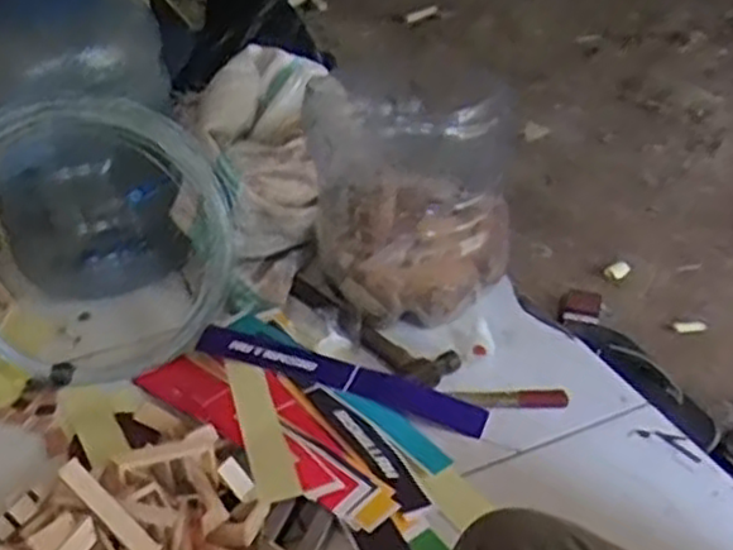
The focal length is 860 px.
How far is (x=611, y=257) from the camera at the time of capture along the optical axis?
139.5cm

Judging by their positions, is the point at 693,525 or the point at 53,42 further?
the point at 53,42

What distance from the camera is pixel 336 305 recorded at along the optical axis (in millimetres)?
1072

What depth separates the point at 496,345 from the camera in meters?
0.985

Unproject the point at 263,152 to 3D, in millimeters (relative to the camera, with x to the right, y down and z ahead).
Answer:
(-123, -147, 1030)

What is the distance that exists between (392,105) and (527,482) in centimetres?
48.8

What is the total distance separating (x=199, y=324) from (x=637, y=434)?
511 millimetres

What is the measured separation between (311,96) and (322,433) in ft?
1.175

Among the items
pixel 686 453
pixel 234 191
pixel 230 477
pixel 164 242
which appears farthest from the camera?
pixel 164 242

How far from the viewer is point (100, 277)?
1.105 m

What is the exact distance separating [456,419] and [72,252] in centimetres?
52.5

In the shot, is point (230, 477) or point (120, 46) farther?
point (120, 46)

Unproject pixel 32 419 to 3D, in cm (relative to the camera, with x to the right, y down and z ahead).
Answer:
(-36.8, 15.9, 94.4)

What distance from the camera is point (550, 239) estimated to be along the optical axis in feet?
4.752

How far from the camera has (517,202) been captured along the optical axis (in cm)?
149.4

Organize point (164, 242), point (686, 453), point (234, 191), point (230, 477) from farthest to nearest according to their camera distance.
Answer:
point (164, 242), point (234, 191), point (686, 453), point (230, 477)

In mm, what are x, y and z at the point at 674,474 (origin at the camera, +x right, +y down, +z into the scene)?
(303, 197, 840)

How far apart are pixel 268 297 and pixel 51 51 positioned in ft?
1.296

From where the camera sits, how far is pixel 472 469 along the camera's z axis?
0.862m

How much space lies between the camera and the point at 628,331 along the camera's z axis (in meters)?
1.227

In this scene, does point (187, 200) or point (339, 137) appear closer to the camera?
point (339, 137)

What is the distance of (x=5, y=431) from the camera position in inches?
36.74

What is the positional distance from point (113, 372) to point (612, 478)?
1.854 feet
